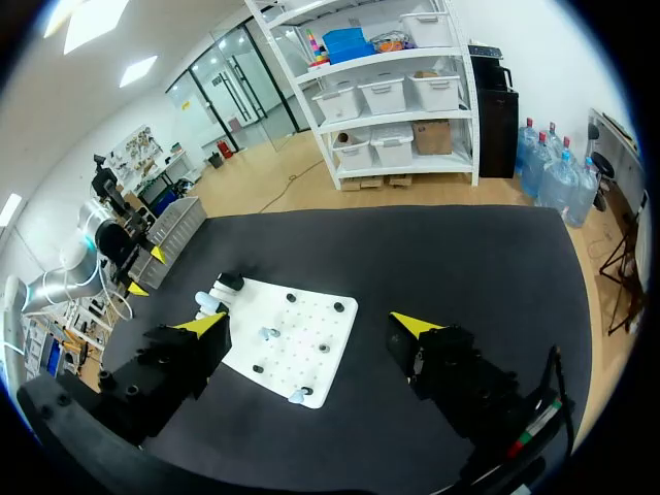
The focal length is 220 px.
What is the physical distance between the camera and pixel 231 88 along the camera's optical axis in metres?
2.983

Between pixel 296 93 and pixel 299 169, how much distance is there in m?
1.169

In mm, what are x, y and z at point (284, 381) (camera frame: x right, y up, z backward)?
(-43, -184, -241)

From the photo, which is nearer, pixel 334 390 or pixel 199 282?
pixel 334 390

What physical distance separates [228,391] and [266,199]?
82.45 inches

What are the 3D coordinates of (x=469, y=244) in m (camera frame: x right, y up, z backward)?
(0.231, -0.007, -0.271)

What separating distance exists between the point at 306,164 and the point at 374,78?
1369 mm

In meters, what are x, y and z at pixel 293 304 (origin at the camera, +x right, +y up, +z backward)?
(-0.035, -0.097, -0.321)

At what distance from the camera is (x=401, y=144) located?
1322 millimetres

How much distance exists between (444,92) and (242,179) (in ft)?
8.687

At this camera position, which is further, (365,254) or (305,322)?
(365,254)

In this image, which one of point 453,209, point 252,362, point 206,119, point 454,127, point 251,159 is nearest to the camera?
point 252,362

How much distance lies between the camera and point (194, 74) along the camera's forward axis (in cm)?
274.7

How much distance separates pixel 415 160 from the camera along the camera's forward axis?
144.5 cm

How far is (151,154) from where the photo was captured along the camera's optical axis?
3.108m

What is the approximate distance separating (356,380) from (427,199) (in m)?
1.447

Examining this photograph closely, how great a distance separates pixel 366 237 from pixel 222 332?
30.4 centimetres

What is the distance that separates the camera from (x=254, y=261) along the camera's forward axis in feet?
1.415

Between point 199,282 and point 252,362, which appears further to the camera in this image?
point 199,282

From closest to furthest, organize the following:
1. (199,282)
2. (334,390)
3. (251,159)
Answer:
(334,390), (199,282), (251,159)

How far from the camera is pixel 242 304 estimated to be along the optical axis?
356 millimetres

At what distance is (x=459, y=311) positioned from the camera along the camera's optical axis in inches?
8.65

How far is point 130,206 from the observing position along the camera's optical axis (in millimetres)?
1746
